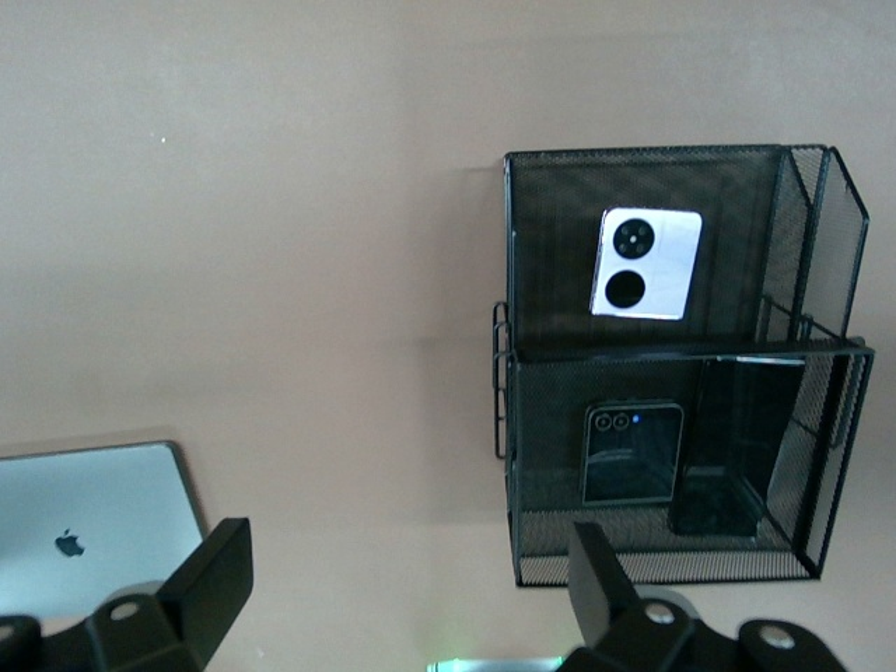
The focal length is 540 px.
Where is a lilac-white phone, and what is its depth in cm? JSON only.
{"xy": [646, 263], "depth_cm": 41.8}
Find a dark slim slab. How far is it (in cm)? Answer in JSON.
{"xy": [716, 500], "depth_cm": 42.4}
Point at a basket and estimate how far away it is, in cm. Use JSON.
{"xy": [546, 287], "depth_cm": 50.8}
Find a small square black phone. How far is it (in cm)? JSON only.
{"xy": [634, 454], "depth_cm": 40.8}
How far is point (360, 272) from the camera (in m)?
0.508
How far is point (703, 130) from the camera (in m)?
0.463
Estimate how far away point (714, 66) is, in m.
0.447
